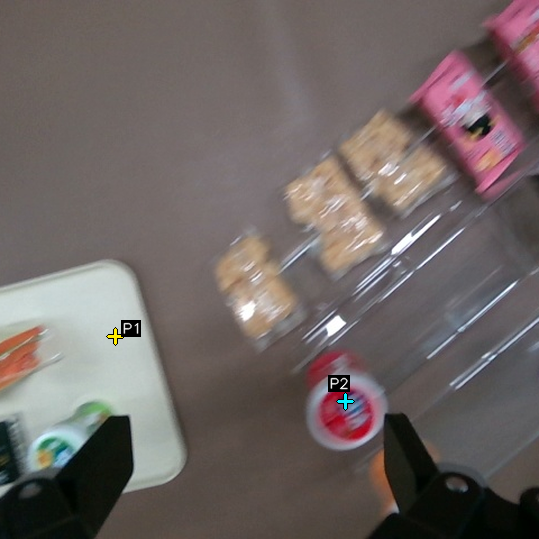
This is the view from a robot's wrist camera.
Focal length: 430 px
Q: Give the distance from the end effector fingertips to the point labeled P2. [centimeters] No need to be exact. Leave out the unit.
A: 18
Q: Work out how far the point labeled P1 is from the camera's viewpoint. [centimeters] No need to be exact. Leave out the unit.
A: 50
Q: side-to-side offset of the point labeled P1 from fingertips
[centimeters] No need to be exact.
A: 19 left
